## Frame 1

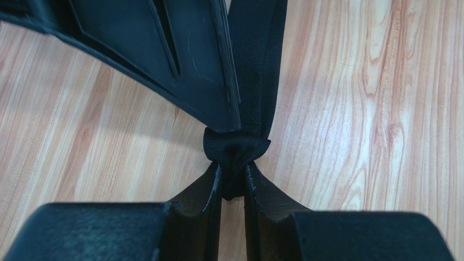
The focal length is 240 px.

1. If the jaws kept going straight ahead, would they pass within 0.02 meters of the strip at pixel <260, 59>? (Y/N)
N
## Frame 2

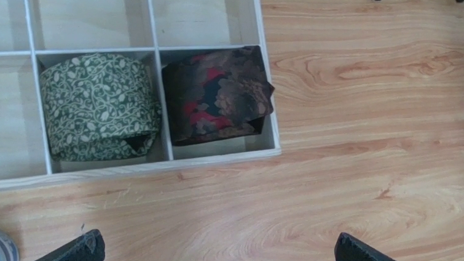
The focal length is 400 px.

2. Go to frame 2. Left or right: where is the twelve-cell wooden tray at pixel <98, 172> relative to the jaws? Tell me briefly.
Pretty sure it's left.
